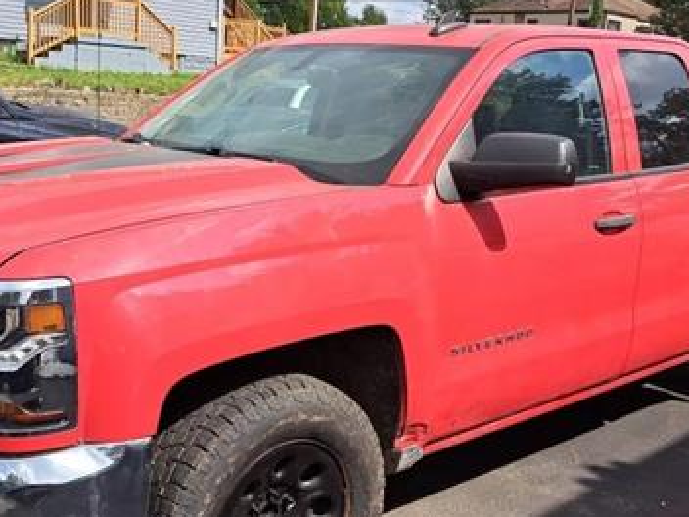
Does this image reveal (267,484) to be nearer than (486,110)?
Yes

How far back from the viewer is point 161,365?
2471 millimetres

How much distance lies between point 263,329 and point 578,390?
68.8 inches

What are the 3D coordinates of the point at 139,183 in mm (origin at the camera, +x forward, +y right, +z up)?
(2993, -621, 229)

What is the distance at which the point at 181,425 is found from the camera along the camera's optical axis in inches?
105

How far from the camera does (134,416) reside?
2.44 m

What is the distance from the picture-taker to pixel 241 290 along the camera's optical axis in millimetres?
2635

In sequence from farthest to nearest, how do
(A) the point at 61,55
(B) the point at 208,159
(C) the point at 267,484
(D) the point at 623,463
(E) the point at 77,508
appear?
(A) the point at 61,55 → (D) the point at 623,463 → (B) the point at 208,159 → (C) the point at 267,484 → (E) the point at 77,508

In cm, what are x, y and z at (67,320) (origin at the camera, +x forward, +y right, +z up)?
(234, -66, -15)

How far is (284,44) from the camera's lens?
14.3 feet

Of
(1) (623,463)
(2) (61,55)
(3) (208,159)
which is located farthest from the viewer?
(2) (61,55)

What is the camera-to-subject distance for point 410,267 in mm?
3092

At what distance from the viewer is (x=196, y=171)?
10.5 feet

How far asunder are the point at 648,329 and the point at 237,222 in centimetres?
216

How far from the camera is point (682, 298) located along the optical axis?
14.0ft

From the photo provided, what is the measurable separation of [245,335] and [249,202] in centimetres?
41

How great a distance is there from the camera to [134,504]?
8.10ft

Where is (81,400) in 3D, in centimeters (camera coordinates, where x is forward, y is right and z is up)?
(237, -64, -34)

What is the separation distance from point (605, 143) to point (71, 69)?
1845 cm

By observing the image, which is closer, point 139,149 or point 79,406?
point 79,406

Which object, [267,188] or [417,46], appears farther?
[417,46]

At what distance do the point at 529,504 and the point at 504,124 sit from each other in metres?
1.58

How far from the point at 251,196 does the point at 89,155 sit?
0.97 metres
